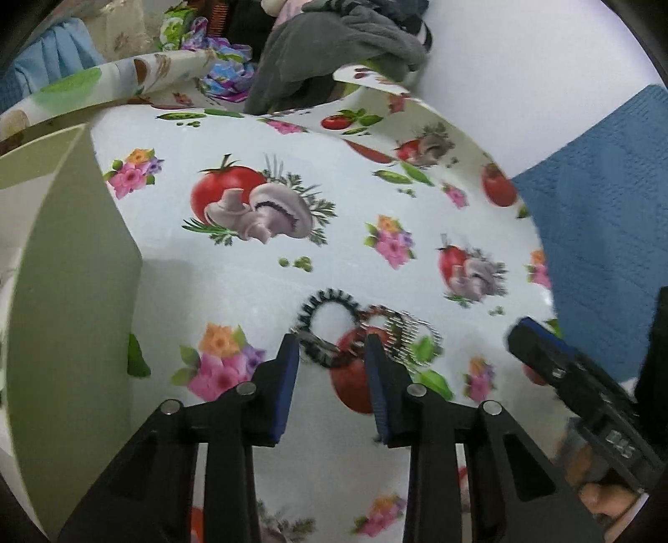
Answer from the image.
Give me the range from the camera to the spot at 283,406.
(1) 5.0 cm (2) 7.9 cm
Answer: 2
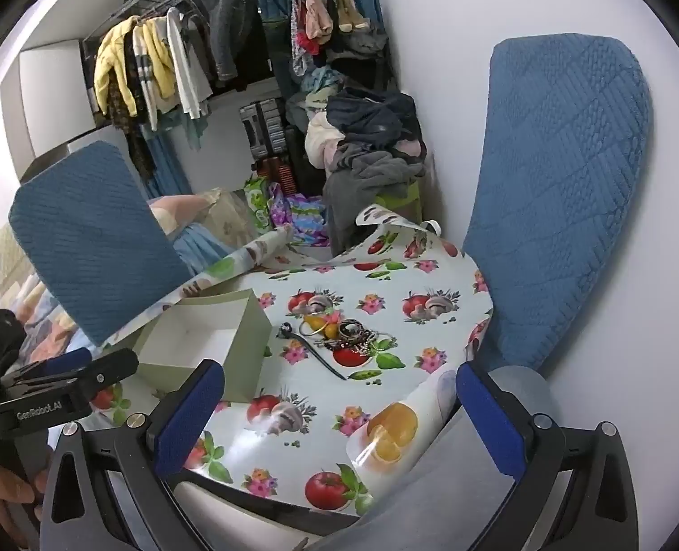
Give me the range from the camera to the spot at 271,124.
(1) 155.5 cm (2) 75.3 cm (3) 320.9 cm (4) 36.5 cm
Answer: 1
